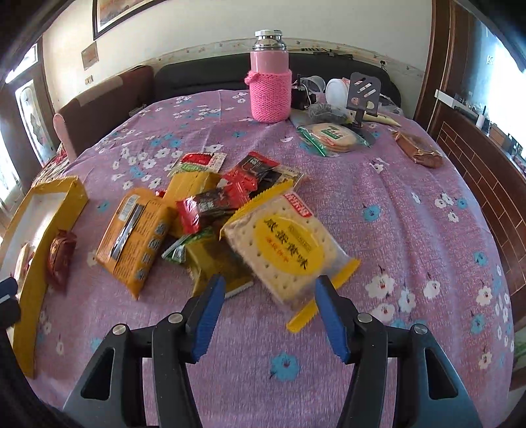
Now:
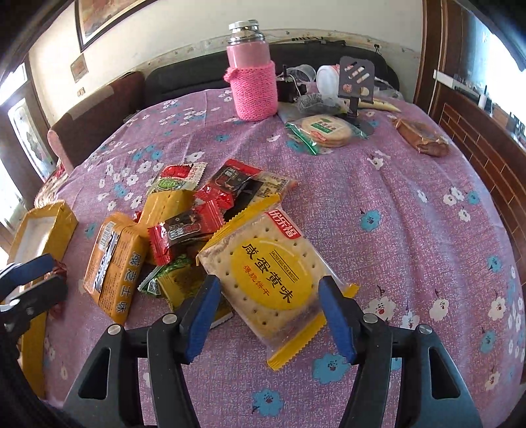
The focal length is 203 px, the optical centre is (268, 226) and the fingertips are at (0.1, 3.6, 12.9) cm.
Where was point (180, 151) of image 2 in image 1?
[199, 141]
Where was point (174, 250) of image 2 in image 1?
[202, 221]
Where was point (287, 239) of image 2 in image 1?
[301, 217]
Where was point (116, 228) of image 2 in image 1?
[141, 200]
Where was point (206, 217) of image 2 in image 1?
[234, 195]
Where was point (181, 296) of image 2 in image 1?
[209, 261]
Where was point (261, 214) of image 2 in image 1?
[279, 195]
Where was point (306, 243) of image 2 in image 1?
[317, 222]
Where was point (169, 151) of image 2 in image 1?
[188, 141]
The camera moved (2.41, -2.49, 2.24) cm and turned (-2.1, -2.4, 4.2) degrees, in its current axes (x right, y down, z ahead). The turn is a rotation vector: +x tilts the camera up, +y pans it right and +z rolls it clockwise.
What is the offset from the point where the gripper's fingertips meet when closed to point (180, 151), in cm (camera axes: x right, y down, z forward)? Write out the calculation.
In image 1: (199, 141)
Lens distortion: too large to triangulate
Depth by eye ≈ 26.8 cm
Right of the camera ≈ -13.1 cm
Down from the camera ≈ -11.2 cm
Offset = (right, down, depth) − fingertips = (-13.1, -11.2, 26.8) − (0.1, 3.6, 12.9) = (-13.2, -14.8, 13.9) cm
Between the fingers? no
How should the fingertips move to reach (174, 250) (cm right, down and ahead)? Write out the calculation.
In image 1: (202, 221)
Lens distortion: too large to triangulate
Depth by eye ≈ 14.2 cm
Right of the camera ≈ -7.2 cm
Down from the camera ≈ 1.8 cm
Offset = (right, down, depth) − fingertips = (-7.2, 1.8, 14.2) − (0.1, 3.6, 12.9) = (-7.3, -1.8, 1.3) cm
Between the fingers? no
